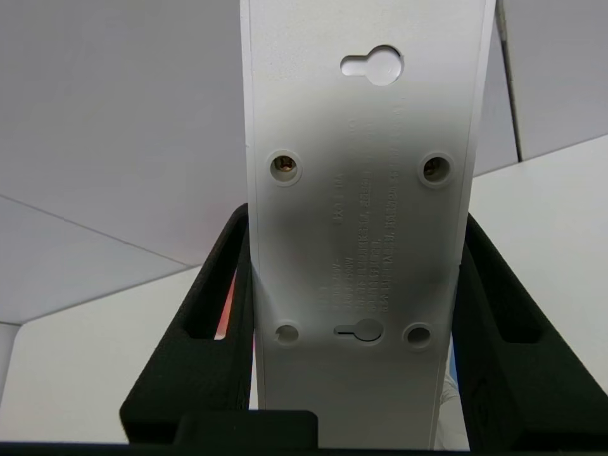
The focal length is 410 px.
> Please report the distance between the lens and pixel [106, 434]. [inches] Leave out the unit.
21.0
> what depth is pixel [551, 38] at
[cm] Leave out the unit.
25.8
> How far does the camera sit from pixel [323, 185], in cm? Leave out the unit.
9.8
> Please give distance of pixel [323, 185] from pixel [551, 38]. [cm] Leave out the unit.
24.8
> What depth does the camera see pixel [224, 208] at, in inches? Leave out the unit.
16.2
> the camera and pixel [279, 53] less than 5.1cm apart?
No.
